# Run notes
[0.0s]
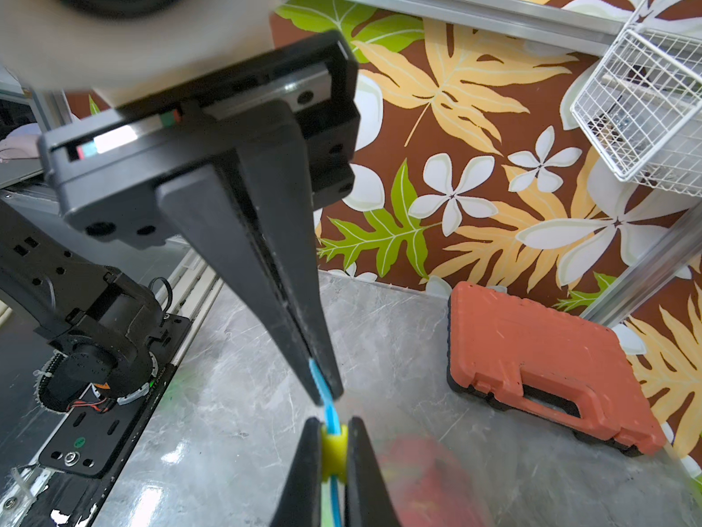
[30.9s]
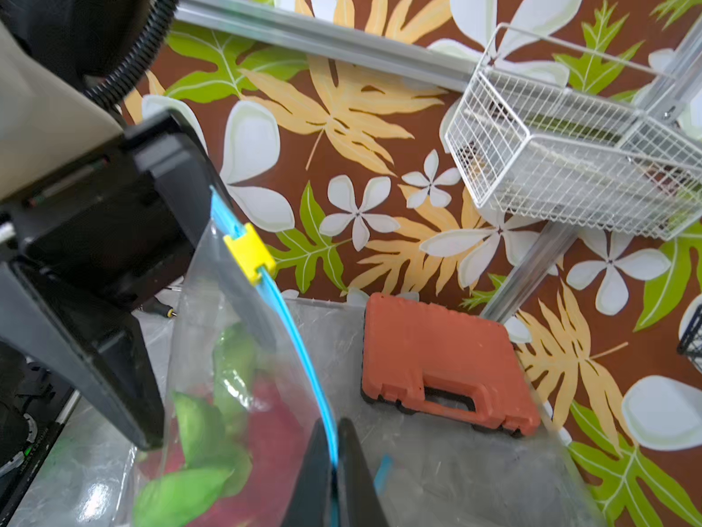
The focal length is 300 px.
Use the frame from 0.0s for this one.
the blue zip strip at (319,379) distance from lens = 0.09 m
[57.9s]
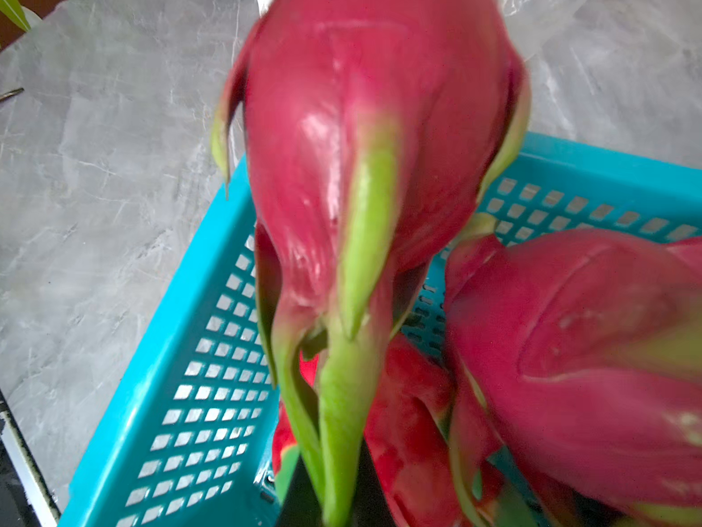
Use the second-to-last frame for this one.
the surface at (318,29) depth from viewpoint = 0.33 m
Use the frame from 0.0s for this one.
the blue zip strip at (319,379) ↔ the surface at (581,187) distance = 0.56 m
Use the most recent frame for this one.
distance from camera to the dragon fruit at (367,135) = 0.05 m
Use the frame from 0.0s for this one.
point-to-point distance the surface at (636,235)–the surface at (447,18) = 0.47 m
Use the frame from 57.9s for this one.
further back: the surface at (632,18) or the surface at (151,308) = The surface at (632,18)
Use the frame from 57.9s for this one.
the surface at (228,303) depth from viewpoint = 0.16 m
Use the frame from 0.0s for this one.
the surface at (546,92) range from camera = 0.42 m
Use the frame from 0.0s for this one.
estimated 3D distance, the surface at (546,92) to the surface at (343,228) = 0.35 m
